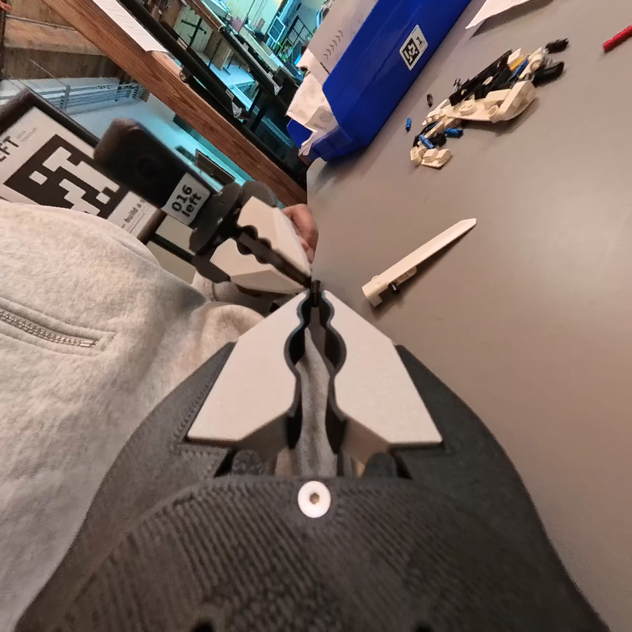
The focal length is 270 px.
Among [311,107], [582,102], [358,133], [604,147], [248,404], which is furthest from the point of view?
[311,107]

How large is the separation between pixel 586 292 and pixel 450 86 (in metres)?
0.313

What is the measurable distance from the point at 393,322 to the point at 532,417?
9.5cm

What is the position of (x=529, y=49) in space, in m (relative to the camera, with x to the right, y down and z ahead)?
(0.177, -0.221, 0.220)

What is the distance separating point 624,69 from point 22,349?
0.352 m

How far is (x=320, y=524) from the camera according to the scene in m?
0.047

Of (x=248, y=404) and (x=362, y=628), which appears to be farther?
(x=248, y=404)

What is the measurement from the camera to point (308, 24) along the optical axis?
4746 millimetres

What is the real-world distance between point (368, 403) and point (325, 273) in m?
0.247

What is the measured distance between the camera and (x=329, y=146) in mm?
446

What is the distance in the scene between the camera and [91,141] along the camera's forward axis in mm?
588

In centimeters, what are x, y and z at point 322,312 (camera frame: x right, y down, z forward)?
(0.3, -0.2, 12.6)

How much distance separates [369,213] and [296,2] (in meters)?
6.944

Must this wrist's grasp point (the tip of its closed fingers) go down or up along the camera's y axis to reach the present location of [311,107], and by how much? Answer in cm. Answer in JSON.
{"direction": "up", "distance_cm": 37.5}

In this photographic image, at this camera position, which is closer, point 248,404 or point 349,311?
point 248,404

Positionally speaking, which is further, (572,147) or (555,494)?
(572,147)

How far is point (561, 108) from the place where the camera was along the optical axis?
16.5 centimetres

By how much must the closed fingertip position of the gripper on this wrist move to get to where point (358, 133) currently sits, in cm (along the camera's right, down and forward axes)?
(6.4, -25.6, 23.9)

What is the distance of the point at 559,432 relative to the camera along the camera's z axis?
9.5cm

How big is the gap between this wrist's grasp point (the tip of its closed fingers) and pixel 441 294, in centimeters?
8.0

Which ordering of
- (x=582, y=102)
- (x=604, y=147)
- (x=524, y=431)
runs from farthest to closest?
(x=582, y=102) > (x=604, y=147) > (x=524, y=431)

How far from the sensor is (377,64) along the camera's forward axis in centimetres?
36.4

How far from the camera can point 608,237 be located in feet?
0.370

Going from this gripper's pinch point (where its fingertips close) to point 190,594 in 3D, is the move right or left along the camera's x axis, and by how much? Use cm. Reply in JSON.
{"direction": "left", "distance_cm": 1.9}

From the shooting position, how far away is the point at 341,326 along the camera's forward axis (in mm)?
104

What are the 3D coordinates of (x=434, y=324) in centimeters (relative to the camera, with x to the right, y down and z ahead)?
(7.1, 0.5, 15.9)

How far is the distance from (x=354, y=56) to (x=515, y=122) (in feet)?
0.896
